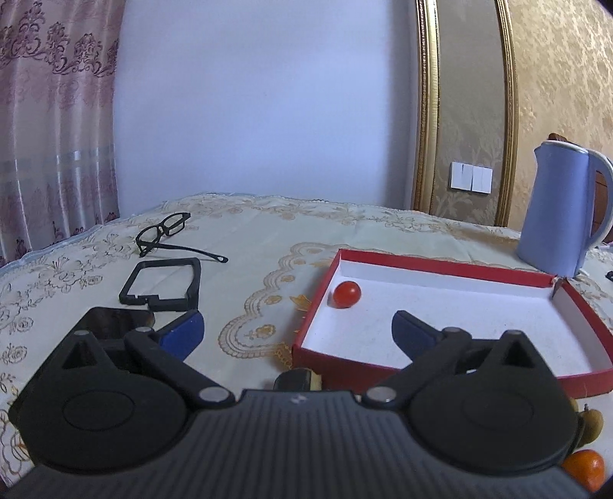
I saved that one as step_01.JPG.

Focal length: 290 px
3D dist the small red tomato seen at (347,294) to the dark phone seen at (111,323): 22.8 centimetres
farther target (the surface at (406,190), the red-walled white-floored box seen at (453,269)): The surface at (406,190)
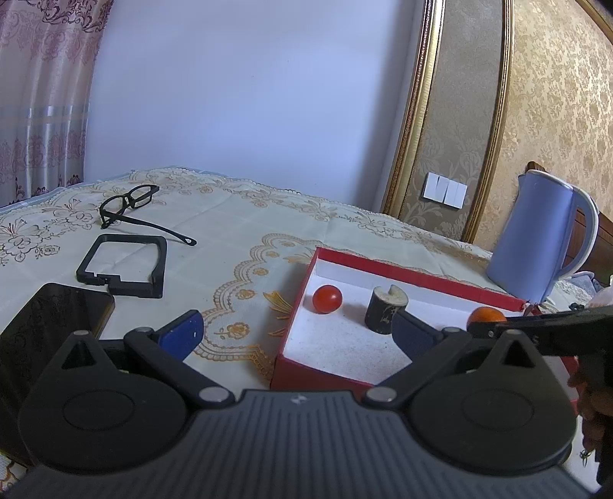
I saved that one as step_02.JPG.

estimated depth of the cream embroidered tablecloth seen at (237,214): 47.5 centimetres
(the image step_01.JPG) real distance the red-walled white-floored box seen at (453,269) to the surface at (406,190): 71.8 centimetres
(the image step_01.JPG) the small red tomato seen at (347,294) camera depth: 27.1 centimetres
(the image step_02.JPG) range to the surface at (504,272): 42.6 centimetres
